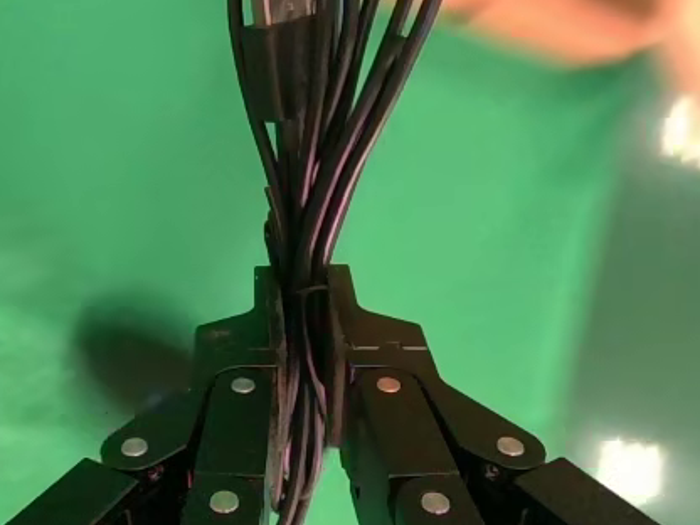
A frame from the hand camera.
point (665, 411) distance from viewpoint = 486 mm
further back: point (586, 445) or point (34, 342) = Point (586, 445)
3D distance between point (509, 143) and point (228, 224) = 166 mm
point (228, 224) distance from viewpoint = 353 mm
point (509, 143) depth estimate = 419 mm
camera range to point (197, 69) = 341 mm
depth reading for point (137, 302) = 335 mm
